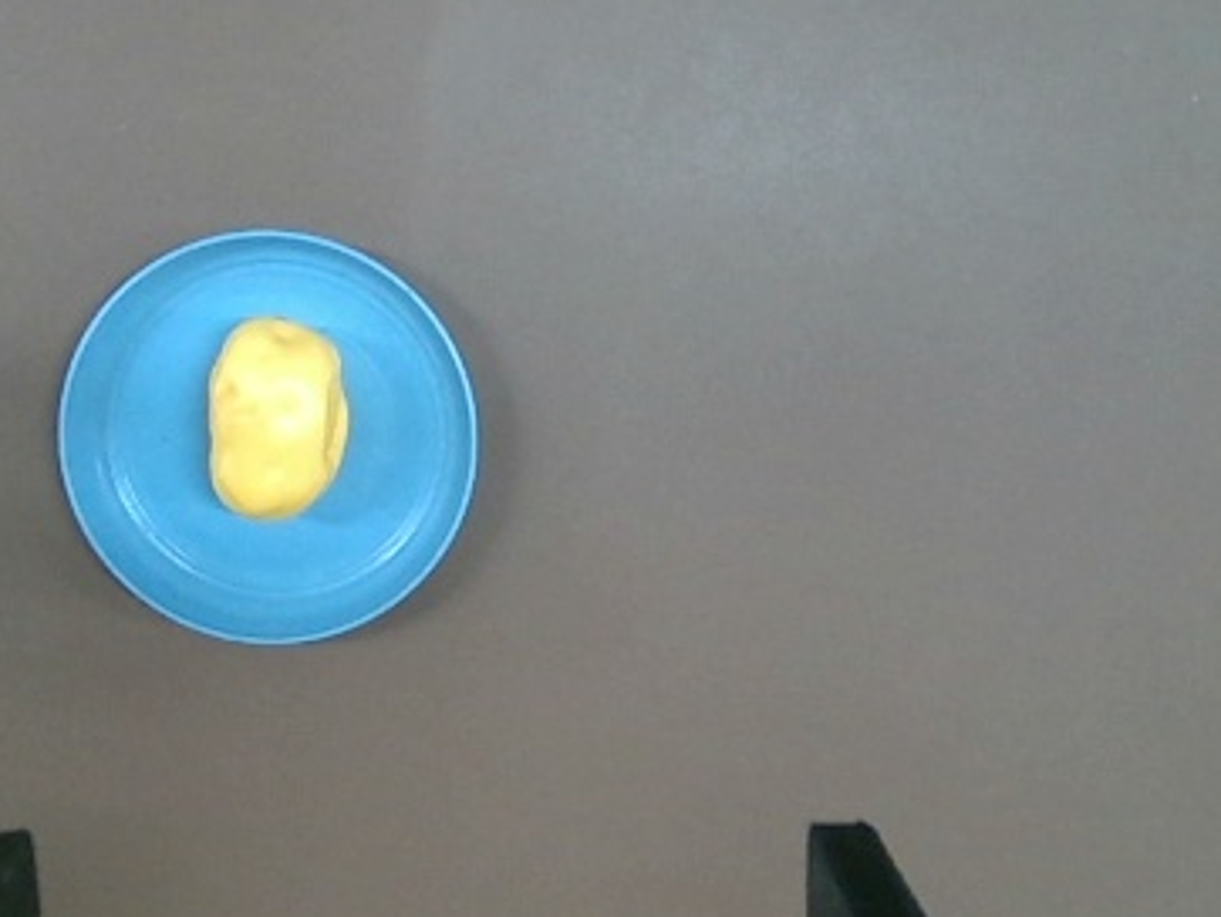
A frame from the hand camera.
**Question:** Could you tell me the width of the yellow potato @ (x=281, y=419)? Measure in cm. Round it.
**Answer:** 6 cm

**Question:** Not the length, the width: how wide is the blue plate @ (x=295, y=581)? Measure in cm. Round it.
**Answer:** 20 cm

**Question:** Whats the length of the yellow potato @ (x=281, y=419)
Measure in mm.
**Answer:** 90 mm

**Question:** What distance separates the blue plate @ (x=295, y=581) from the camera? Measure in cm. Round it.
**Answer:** 64 cm

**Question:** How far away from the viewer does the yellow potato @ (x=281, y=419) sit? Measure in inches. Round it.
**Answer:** 23 in

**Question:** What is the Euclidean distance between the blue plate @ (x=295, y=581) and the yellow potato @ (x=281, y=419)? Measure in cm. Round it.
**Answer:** 10 cm

